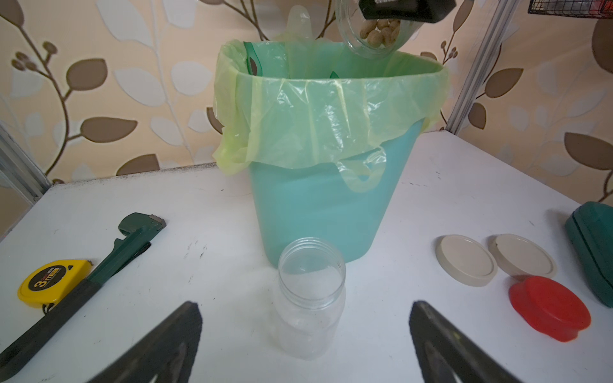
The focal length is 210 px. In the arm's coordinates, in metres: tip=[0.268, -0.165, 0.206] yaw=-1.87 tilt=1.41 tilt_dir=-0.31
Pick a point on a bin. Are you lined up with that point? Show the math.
Bin: pixel (318, 212)
Going straight down, the gripper lands: below the image
Error right in the image ≈ 0.017 m
Error up in the image ≈ 0.131 m
Image right, in the arm's axes = (cos(yaw), sin(yaw)) = (cos(-1.87), sin(-1.87)) = (-0.295, -0.956)
Image up, in the arm's axes = (-sin(yaw), cos(yaw)) = (0.956, -0.295)
Move = error right * image right + error up * image up = 0.017 * (-0.295, -0.956) + 0.131 * (0.956, -0.295) = (0.120, -0.055) m
Target = tip + move = (0.268, -0.165) + (0.120, -0.055) = (0.388, -0.220) m
Distance to move = sqrt(0.120^2 + (-0.055)^2) = 0.132 m
Lined up (within 0.02 m)? 0.132 >= 0.02, so no
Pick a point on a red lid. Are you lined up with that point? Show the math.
Red lid: pixel (550, 307)
Going straight down, the gripper lands: below the image
Error right in the image ≈ 0.320 m
Error up in the image ≈ 0.089 m
Image right, in the arm's axes = (cos(yaw), sin(yaw)) = (cos(-1.87), sin(-1.87)) = (-0.295, -0.956)
Image up, in the arm's axes = (-sin(yaw), cos(yaw)) = (0.956, -0.295)
Move = error right * image right + error up * image up = 0.320 * (-0.295, -0.956) + 0.089 * (0.956, -0.295) = (-0.009, -0.332) m
Target = tip + move = (0.268, -0.165) + (-0.009, -0.332) = (0.259, -0.497) m
Distance to move = sqrt((-0.009)^2 + (-0.332)^2) = 0.332 m
Lined up (within 0.02 m)? 0.332 >= 0.02, so no
